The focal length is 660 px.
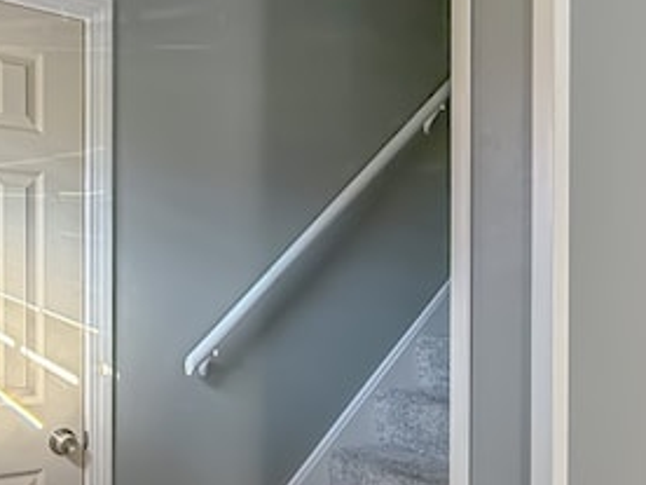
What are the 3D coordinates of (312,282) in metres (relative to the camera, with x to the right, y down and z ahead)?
(-0.05, 0.14, 2.20)

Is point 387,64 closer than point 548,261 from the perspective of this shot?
No

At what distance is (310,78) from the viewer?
224 cm

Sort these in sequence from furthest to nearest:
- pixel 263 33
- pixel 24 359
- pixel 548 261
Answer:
pixel 263 33 > pixel 24 359 > pixel 548 261

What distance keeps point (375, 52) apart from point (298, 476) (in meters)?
1.47

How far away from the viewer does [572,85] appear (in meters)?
0.94

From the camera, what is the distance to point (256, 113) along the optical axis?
2077 millimetres

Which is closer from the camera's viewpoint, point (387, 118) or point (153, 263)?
point (153, 263)

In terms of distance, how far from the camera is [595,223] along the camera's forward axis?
947 mm

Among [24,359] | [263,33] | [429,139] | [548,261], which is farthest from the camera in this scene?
[429,139]

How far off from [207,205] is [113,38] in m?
0.51

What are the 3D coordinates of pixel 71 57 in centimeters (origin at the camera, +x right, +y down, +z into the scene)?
(-67, -48, 172)

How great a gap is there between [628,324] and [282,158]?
4.38 ft

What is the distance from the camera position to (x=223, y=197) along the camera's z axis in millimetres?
1970

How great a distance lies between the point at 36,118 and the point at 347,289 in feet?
3.75

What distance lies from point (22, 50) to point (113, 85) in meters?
0.24

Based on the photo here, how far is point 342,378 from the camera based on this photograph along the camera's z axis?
7.25ft

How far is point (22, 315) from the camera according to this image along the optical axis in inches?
61.9

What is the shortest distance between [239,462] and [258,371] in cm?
29

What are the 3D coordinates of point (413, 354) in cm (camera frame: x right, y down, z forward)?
(31, 41, 241)

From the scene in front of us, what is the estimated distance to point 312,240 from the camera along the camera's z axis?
2.07m

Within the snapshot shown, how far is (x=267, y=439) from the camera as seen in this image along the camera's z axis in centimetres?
199

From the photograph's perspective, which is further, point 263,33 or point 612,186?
point 263,33
